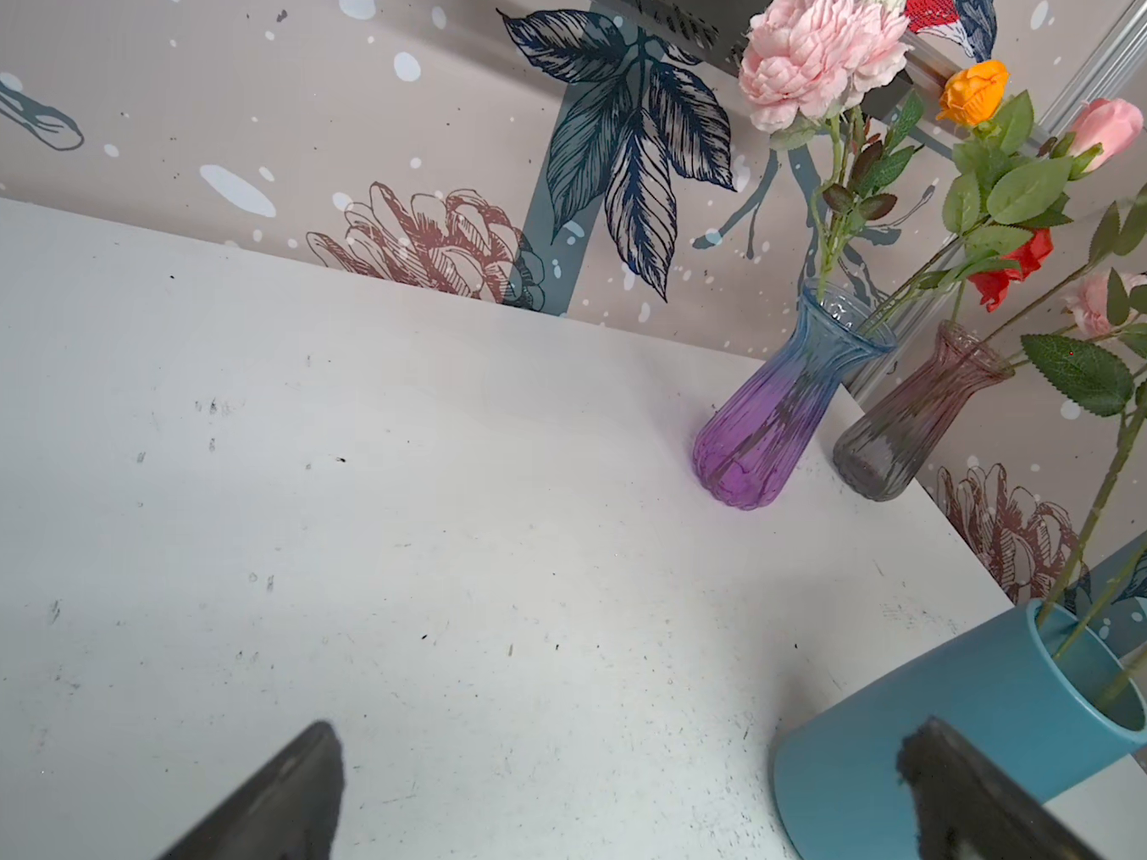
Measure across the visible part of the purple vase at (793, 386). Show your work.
Real size ≈ 23.0 cm
Edges: (711, 492), (859, 303)
Size in pixels = sqrt((859 - 711)^2 + (492 - 303)^2) = 240 px
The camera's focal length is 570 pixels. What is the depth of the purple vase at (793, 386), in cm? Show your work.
Distance from the camera = focal length * real size / size in pixels = 570 * 23.0 / 240 = 54.6 cm
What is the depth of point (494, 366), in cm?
61.5
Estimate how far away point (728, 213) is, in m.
0.753
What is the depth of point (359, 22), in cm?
50.6
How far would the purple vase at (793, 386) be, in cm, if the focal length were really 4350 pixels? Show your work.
Distance from the camera = focal length * real size / size in pixels = 4350 * 23.0 / 240 = 416.9 cm
